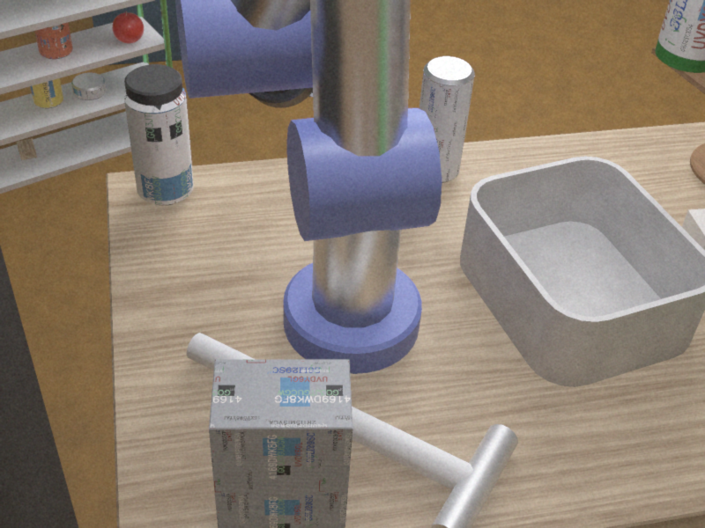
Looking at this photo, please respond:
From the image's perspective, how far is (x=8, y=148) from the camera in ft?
8.216

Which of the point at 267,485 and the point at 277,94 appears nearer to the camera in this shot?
the point at 267,485

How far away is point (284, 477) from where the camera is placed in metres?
0.646

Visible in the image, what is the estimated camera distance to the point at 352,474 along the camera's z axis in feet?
2.521

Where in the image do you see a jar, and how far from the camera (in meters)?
(159, 134), 0.935 meters

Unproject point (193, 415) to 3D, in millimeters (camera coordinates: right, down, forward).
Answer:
(-135, 129, 804)

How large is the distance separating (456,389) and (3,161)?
6.380ft

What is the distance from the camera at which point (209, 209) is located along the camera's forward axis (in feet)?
3.295

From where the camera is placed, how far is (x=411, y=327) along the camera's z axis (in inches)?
33.33

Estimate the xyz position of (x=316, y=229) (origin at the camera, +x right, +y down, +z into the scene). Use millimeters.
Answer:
(-28, -27, 736)

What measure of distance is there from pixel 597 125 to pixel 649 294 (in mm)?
1904

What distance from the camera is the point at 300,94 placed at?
907 mm

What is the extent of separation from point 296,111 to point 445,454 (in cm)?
206.6

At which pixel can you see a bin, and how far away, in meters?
(582, 268), 0.959 meters

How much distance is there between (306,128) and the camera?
73.1 centimetres

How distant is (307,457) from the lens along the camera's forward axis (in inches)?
24.83

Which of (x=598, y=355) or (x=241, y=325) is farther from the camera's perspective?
(x=241, y=325)

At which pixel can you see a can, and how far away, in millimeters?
[448,108], 983 millimeters

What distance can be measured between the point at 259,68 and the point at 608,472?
43.4cm

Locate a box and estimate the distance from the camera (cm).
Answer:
(281, 442), 61.8 cm
